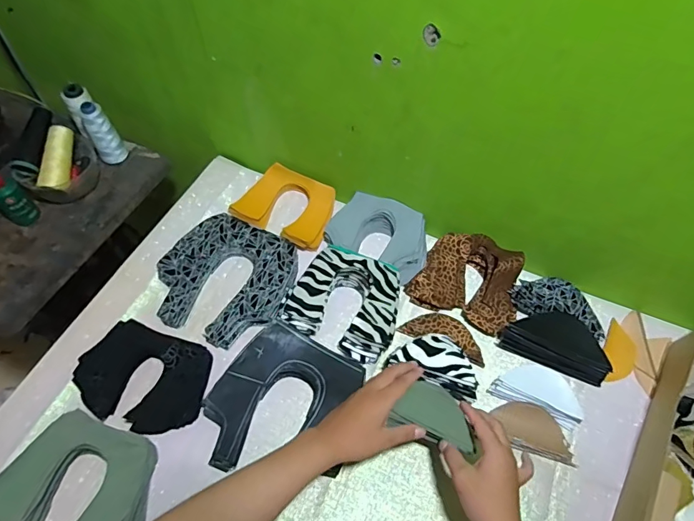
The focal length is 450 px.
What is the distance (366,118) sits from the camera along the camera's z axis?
2.053 feet

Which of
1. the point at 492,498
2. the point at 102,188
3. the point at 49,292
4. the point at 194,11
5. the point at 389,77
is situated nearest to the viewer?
the point at 492,498

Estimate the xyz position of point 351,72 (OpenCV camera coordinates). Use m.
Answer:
(0.006, -0.241, 0.574)

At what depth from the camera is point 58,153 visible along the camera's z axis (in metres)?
0.754

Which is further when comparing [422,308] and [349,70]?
[422,308]

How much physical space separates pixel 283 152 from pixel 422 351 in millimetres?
417

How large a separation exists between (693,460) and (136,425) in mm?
692

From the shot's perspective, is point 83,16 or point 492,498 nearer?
point 492,498

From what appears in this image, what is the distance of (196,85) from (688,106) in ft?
2.206

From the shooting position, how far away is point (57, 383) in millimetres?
606

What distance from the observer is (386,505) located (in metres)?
0.545

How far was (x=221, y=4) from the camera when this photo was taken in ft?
1.884

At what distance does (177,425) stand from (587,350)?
0.550 m

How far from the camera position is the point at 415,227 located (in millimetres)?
720

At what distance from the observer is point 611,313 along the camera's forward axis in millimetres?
676

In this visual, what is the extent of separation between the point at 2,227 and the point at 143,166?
0.762 feet

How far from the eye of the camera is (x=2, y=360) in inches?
54.73

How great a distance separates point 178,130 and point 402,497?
2.357ft

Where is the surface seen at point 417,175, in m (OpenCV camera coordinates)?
(0.105, -0.126, 0.657)

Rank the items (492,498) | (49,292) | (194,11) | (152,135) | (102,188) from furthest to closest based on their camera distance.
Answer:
(152,135) > (102,188) > (49,292) > (194,11) > (492,498)

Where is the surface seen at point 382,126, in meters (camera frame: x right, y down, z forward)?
(0.050, -0.186, 0.621)

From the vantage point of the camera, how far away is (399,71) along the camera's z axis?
1.764ft
